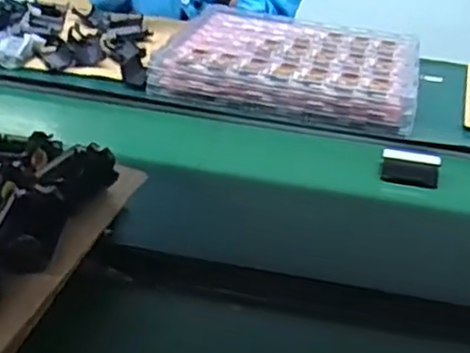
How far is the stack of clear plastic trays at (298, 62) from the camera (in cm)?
103.5
